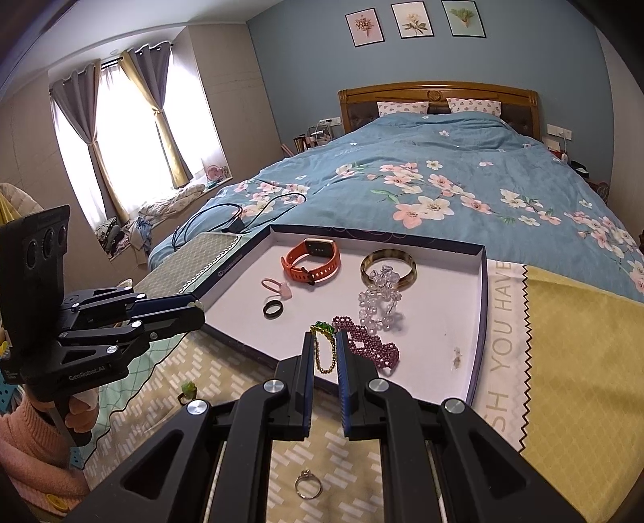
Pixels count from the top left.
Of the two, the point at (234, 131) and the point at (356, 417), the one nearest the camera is the point at (356, 417).
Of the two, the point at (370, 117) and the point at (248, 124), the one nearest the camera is the point at (370, 117).
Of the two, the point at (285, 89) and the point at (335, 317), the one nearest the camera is the point at (335, 317).
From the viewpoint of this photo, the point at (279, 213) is 2.5ft away.
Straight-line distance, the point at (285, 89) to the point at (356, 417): 9.9ft.
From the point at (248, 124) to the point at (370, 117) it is 4.3ft.
